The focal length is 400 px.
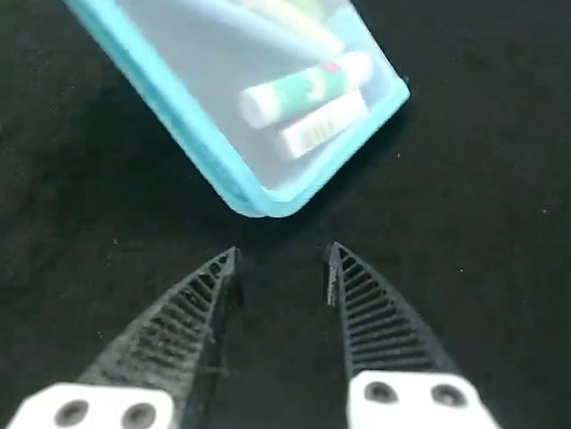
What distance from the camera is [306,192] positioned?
0.631 feet

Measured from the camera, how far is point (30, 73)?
0.814 feet

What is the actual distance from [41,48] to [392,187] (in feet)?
0.772

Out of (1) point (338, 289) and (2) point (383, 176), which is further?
(2) point (383, 176)

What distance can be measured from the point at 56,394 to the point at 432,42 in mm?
299

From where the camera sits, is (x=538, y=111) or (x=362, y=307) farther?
(x=538, y=111)

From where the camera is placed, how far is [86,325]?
18.7 cm

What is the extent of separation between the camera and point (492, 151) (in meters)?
0.248

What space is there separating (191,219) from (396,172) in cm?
12.1

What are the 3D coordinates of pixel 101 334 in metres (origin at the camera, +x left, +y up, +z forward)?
(0.082, -0.057, 0.186)

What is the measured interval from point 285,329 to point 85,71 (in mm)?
198

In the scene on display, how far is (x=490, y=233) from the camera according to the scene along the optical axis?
225mm

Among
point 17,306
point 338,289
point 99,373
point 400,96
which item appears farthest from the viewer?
point 400,96

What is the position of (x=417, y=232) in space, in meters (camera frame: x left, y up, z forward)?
(-0.075, -0.012, 0.222)

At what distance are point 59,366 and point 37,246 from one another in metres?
0.060

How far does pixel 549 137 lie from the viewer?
10.11 inches

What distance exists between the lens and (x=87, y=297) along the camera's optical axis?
0.192 metres

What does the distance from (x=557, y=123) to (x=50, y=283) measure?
1.018 ft

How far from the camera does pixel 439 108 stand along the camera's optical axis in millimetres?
261

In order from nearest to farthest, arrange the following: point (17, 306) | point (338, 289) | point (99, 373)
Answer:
1. point (99, 373)
2. point (338, 289)
3. point (17, 306)

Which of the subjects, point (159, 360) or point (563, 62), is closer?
point (159, 360)

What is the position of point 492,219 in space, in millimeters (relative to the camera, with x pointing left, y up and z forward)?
(-119, -5, 229)

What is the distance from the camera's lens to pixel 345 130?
0.720ft
